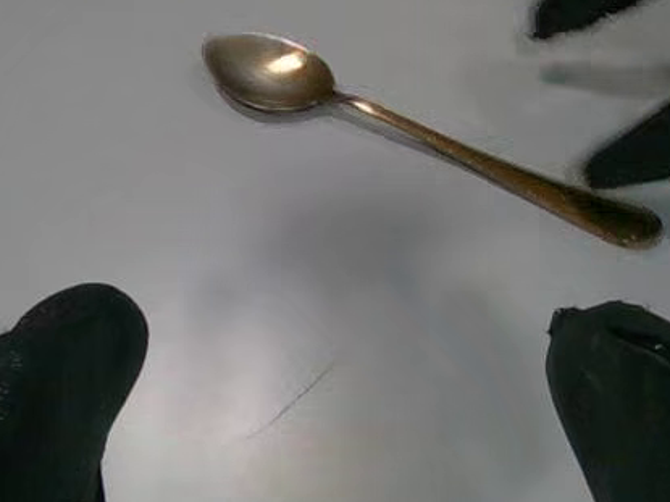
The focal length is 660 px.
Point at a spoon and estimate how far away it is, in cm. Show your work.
Location: (272, 75)
Edges: (204, 49), (659, 219)
Apparent size = sqrt((659 - 204)^2 + (219 - 49)^2) = 486 px
Actual size ≈ 18.2 cm
Distance = focal length * actual size / apparent size = 660 * 18.2 / 486 = 24.7 cm
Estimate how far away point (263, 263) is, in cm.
21.7
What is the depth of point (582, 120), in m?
0.233
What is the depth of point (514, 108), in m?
0.241
